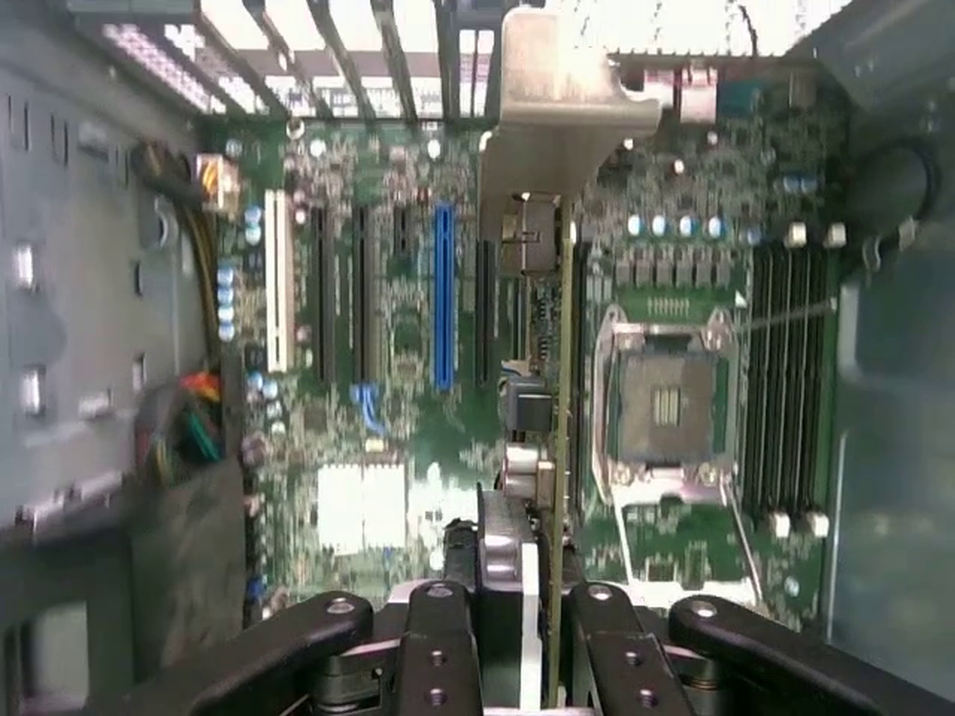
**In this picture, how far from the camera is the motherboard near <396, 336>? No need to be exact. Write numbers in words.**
Thirty centimetres

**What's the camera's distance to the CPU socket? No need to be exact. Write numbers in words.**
Thirty centimetres

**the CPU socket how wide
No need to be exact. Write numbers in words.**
Eight centimetres

